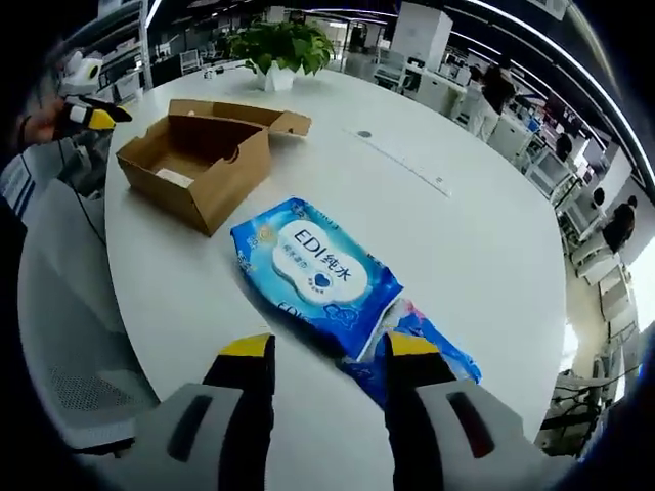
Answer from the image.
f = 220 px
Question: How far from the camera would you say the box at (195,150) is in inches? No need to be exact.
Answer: around 15 in

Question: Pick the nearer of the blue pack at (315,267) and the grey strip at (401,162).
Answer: the blue pack

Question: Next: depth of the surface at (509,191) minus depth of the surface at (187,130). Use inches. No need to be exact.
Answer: around 5 in

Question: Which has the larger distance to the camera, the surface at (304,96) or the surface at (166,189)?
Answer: the surface at (304,96)

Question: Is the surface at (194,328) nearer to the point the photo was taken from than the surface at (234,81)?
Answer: yes

